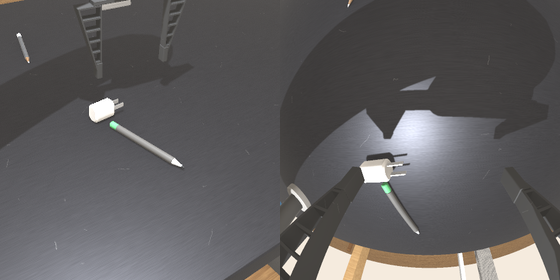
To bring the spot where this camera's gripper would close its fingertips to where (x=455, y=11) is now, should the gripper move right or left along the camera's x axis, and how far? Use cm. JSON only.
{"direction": "right", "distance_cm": 2.5}

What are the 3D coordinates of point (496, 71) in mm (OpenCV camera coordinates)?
(79, -73, 105)

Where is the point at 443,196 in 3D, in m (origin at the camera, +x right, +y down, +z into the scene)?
(0.032, 0.079, 0.166)

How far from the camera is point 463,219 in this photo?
18.5cm

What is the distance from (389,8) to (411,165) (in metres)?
0.192

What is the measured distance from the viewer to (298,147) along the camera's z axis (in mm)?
167

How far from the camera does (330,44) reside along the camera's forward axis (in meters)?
0.107

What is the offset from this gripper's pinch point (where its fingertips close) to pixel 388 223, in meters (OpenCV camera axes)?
(-0.071, 0.130, 0.117)

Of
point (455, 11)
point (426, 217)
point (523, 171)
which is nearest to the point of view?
point (455, 11)

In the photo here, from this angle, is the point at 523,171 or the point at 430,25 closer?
the point at 430,25

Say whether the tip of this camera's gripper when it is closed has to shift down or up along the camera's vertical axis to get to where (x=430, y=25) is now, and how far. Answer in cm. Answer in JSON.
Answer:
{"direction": "up", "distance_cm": 14.4}

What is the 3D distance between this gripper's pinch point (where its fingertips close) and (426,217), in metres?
0.141

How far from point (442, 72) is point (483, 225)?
26.6 centimetres

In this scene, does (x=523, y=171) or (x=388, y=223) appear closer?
(x=523, y=171)

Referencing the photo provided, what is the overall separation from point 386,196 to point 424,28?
21.9 centimetres

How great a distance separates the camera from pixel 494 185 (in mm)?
154

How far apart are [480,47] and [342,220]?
1.307ft

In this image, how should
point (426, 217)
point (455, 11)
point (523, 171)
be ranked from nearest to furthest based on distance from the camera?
1. point (455, 11)
2. point (523, 171)
3. point (426, 217)

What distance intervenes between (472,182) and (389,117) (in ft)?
0.428

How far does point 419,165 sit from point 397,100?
0.256ft

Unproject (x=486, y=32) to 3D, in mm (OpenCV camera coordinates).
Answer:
(67, -116, 90)

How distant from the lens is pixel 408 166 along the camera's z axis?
0.503 ft

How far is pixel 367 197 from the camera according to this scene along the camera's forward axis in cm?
18.2

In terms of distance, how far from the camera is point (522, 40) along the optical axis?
84mm

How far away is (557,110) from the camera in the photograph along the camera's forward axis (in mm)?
105

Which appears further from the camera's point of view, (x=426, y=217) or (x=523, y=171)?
(x=426, y=217)

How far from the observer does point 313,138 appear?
0.510ft
